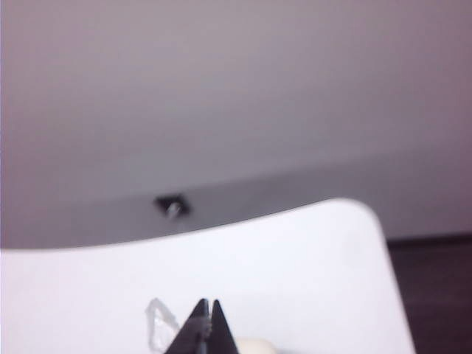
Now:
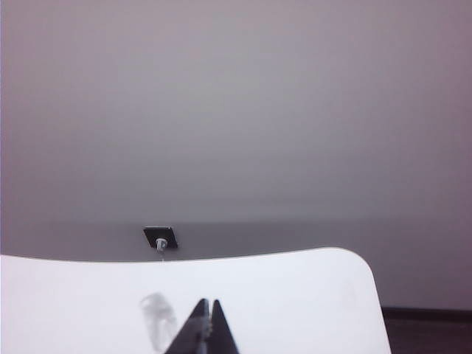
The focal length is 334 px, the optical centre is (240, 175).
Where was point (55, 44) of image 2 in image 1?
[13, 25]
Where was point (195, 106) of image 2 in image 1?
[174, 64]
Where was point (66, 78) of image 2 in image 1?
[34, 59]
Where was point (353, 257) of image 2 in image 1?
[358, 208]
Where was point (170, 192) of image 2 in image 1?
[171, 158]
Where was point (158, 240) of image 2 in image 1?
[172, 205]
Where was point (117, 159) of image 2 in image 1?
[109, 134]
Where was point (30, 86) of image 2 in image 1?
[2, 75]
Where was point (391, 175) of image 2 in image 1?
[400, 103]
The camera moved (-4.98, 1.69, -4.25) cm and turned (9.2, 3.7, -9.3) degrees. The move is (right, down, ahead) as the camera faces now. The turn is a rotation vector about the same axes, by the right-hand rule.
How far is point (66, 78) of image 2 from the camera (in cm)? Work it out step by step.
Match in image 1: (34, 59)
Lens distortion: small
With the camera's turn undone = (34, 59) rotated by (-9.2, -3.7, 9.3) degrees = (32, 80)
Parallax in x = 32 - 66 = -34 px
Pixels from centre = 32 - 240 = -208 px
Depth = (focal length * move right - pixels from centre * move ahead) / parallax = (334 * (-4.98) - (-208) * (-4.25)) / (-34) = (-1663.32 - 884) / (-34) = -2547.32 / (-34) = 74.9 cm
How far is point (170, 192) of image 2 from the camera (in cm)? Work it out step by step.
Match in image 1: (171, 158)
Lens distortion: small
With the camera's turn undone = (171, 158) rotated by (-9.2, -3.7, 9.3) degrees = (147, 199)
Parallax in x = 147 - 170 = -23 px
Pixels from centre = 147 - 240 = -93 px
Depth = (focal length * move right - pixels from centre * move ahead) / parallax = (334 * (-4.98) - (-93) * (-4.25)) / (-23) = (-1663.32 - 395.25) / (-23) = -2058.57 / (-23) = 89.5 cm
